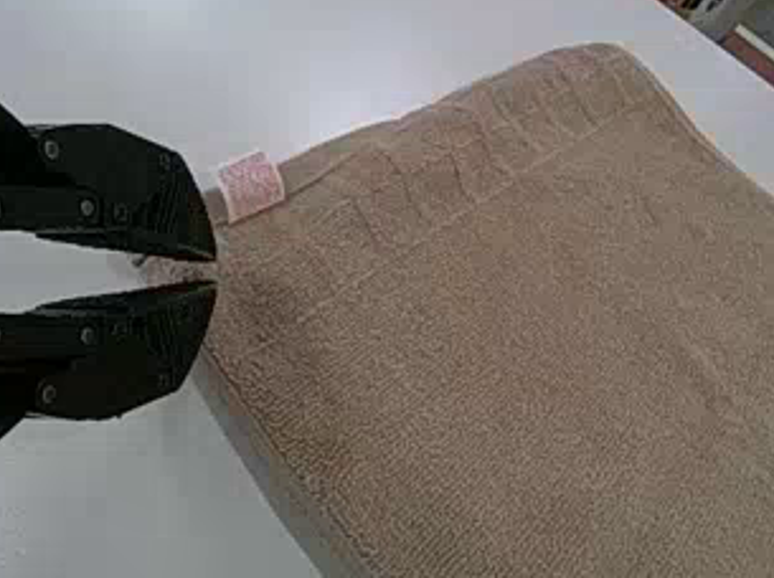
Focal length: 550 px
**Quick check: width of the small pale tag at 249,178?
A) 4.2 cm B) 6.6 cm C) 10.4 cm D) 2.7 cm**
D

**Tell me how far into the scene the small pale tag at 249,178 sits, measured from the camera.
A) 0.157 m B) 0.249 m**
B

